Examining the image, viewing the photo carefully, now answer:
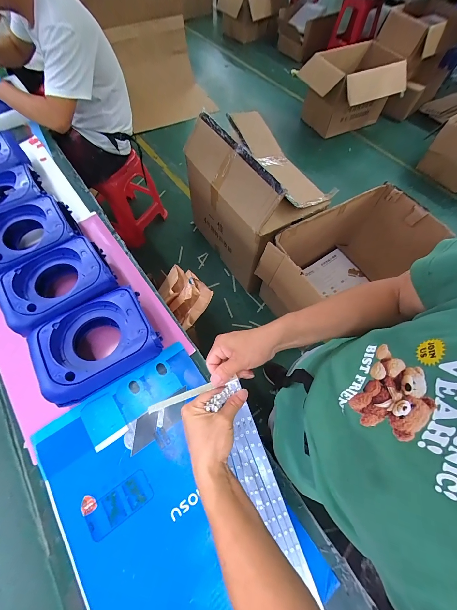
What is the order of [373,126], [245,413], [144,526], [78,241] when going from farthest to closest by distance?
[373,126] > [78,241] > [144,526] > [245,413]

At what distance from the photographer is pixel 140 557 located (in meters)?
0.42

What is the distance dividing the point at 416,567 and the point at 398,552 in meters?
0.01

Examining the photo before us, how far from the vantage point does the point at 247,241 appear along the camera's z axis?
1.16 metres

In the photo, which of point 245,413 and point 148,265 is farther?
point 148,265

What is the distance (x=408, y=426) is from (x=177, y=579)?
0.46 metres

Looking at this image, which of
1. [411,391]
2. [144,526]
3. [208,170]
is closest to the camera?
[411,391]

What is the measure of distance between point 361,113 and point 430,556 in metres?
2.31

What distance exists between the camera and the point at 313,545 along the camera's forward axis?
0.43 meters

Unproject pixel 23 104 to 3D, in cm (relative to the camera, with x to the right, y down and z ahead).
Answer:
(-64.7, -63.1, 79.8)

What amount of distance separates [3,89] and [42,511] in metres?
1.12

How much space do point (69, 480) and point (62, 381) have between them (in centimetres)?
18.8

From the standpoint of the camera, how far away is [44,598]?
39.9cm

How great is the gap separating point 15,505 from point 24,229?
0.65 m

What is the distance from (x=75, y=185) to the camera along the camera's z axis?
0.78 meters

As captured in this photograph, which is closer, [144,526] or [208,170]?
[144,526]

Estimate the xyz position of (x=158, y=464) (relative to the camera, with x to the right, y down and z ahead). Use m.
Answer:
(-0.136, 0.307, 0.488)

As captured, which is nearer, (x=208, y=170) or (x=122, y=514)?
(x=122, y=514)

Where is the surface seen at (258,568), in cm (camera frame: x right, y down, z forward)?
(3.1, 26.8, 25.7)

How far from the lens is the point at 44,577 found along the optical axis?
1.343 ft

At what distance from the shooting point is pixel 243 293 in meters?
1.48

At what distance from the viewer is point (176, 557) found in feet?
1.38

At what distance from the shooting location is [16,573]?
0.41 meters
